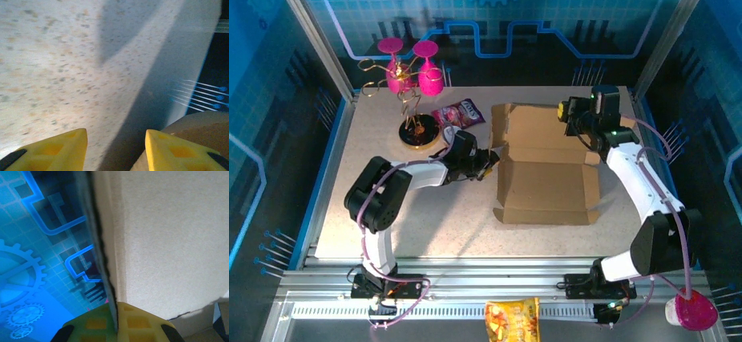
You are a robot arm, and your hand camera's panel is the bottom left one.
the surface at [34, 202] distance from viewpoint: 33.7 centimeters.
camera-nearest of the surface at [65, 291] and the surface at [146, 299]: The surface at [146, 299].
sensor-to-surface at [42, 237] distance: 39.8 centimeters.
